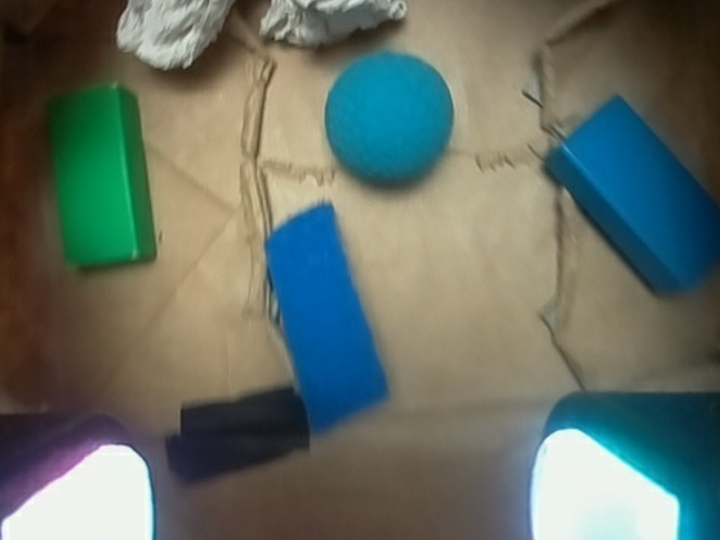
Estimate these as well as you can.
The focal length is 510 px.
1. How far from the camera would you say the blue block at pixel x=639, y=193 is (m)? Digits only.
0.165
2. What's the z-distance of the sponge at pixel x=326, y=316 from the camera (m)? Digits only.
0.163
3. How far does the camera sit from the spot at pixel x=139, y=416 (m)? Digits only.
0.187
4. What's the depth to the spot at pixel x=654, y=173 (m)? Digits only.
0.165
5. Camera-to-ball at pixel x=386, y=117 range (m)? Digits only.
0.153
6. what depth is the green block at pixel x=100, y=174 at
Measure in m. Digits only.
0.173
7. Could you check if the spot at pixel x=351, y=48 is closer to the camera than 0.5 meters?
yep
